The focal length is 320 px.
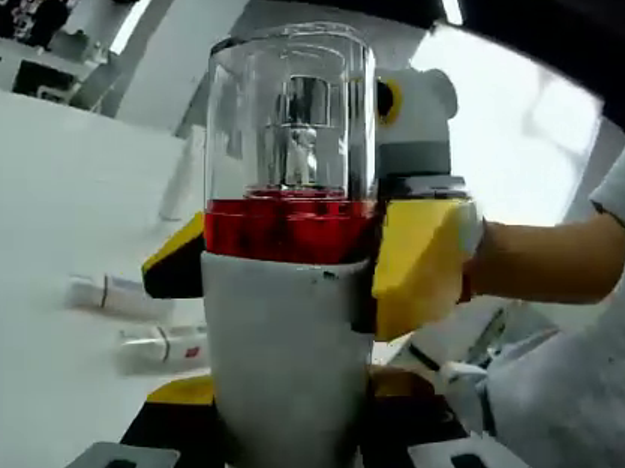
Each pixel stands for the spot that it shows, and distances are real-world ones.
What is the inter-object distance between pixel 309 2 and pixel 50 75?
287.7 centimetres

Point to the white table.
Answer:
[6,197]

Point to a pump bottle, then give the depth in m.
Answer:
[288, 317], 0.068 m

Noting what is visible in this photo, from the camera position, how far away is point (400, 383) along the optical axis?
9.2cm

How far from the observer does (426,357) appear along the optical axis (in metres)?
2.17

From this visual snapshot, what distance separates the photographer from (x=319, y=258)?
6.9 centimetres

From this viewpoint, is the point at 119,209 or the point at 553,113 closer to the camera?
the point at 119,209

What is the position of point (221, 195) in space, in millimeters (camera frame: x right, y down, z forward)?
(-22, -9, 73)

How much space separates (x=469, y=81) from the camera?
89.22 inches

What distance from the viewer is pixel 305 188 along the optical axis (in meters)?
0.07

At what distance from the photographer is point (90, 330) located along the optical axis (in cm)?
23.3

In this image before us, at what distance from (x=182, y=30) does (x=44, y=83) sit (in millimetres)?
1337

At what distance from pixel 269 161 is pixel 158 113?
3173mm

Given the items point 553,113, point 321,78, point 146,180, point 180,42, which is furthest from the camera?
point 180,42

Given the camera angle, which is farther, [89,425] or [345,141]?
[89,425]

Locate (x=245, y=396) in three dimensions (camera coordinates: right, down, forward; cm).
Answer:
(-1.7, 4.1, 7.2)

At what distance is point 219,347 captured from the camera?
7.5cm

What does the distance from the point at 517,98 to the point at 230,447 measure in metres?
2.91

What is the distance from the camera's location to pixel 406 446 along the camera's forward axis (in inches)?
2.49
